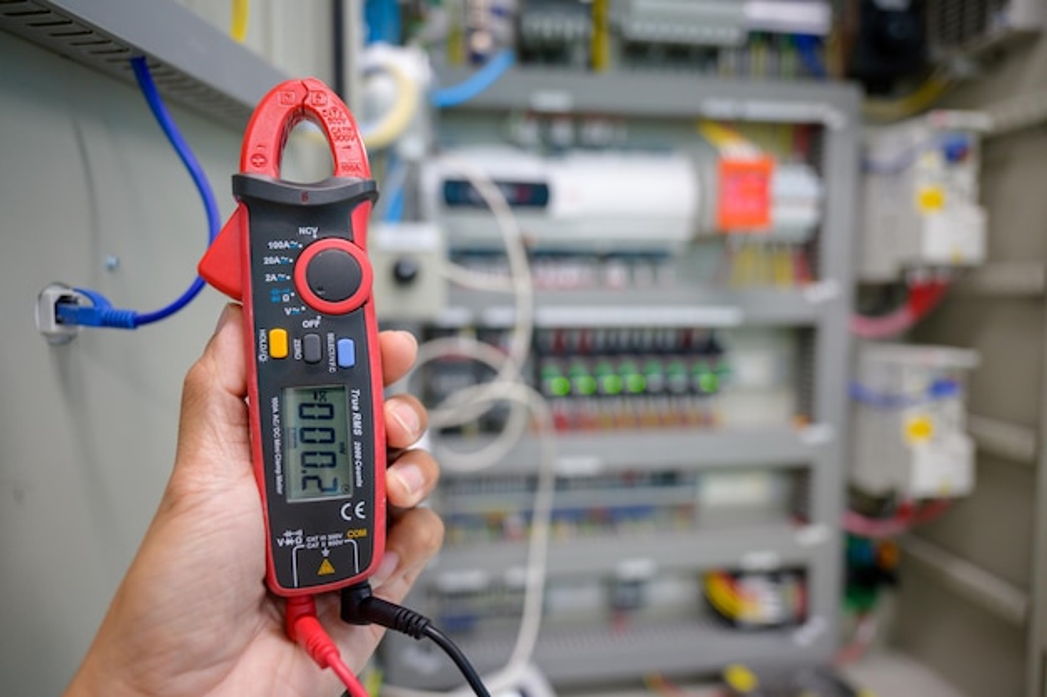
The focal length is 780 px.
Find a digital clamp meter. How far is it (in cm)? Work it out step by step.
Pixel: (310, 345)
Edges: (290, 84), (325, 590)
Size in pixels = sqrt((325 - 290)^2 + (590 - 84)^2) = 507 px
Actual size: about 17.3 cm
Distance from the camera = focal length * actual size / size in pixels = 780 * 17.3 / 507 = 26.6 cm
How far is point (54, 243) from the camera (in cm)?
25.7
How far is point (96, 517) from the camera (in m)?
0.27
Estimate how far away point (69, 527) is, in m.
0.26
